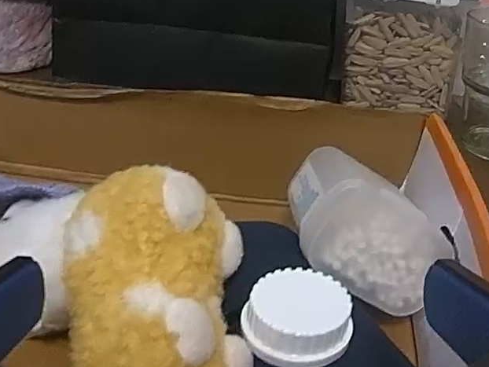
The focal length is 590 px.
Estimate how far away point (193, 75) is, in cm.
50.6
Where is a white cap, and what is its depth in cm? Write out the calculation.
Pixel: (299, 316)
Edge pixels: (240, 319), (351, 319)
Size in pixels = 351 - 240 = 111 px
Real size ≈ 4.0 cm
Depth = focal length × real size / size in pixels = 590 × 4.0 / 111 = 21.3 cm
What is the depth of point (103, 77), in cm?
52.7
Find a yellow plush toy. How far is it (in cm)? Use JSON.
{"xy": [149, 280], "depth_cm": 18.4}
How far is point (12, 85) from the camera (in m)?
0.35
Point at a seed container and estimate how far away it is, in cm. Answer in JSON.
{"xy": [401, 45], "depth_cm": 46.3}
